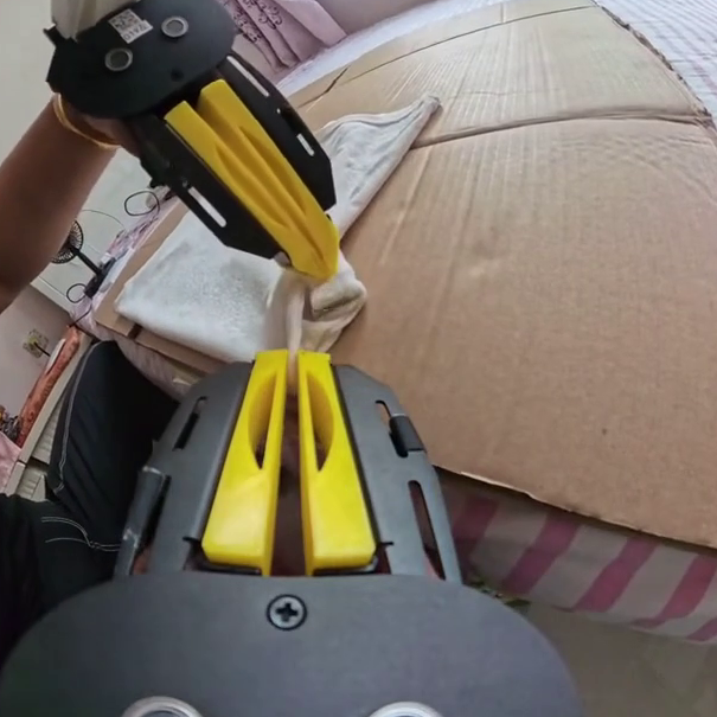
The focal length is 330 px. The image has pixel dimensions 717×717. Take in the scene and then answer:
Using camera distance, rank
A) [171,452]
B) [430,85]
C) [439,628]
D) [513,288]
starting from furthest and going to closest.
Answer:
[430,85] → [513,288] → [171,452] → [439,628]

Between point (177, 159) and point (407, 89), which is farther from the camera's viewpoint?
point (407, 89)

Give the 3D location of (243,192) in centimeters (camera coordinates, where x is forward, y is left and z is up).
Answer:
(11.7, 4.3, 6.7)

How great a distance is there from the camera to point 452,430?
0.151 meters

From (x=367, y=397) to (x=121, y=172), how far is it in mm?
1797

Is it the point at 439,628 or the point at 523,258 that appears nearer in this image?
the point at 439,628

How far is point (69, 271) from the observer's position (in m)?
1.031

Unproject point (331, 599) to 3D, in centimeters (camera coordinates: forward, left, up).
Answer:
(4.6, 0.3, -3.9)

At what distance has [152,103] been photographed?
88 millimetres

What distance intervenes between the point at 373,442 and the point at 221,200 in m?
0.107

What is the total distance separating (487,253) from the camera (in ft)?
0.610

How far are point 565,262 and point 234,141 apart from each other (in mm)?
168

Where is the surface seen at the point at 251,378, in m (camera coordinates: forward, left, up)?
(0.099, 0.033, -0.006)

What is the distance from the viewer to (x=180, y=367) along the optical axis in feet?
1.050

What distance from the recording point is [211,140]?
0.102 metres

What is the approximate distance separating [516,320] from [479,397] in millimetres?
43

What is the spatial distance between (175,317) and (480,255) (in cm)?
33.7

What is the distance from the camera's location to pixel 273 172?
0.393ft

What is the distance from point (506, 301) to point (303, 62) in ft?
7.656

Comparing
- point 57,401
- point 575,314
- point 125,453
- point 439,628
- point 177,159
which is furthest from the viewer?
point 57,401

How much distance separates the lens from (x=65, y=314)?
1179 mm

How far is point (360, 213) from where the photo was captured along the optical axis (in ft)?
0.874

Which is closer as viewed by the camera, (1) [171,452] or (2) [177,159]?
(1) [171,452]
